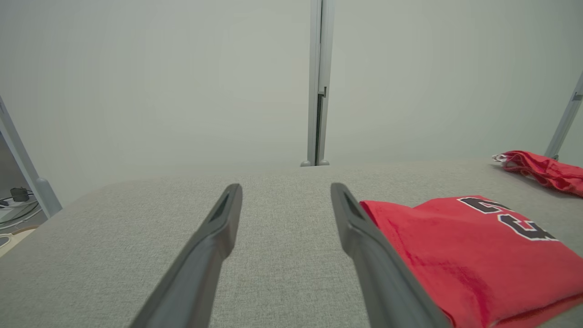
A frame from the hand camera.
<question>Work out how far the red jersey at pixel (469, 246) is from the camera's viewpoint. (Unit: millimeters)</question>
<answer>217 mm, roughly.</answer>
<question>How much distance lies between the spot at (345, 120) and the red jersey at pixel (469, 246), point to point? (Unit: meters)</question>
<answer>Best guess: 0.633 m.</answer>
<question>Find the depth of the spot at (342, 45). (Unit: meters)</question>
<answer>The camera is 0.686 m from the spot at (342, 45).</answer>
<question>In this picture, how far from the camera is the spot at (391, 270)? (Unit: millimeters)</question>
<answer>The camera is 63 mm from the spot at (391, 270).</answer>
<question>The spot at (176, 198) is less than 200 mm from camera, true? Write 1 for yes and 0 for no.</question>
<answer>0</answer>
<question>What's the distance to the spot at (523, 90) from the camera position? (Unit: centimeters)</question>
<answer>I'd say 79.6 cm.</answer>
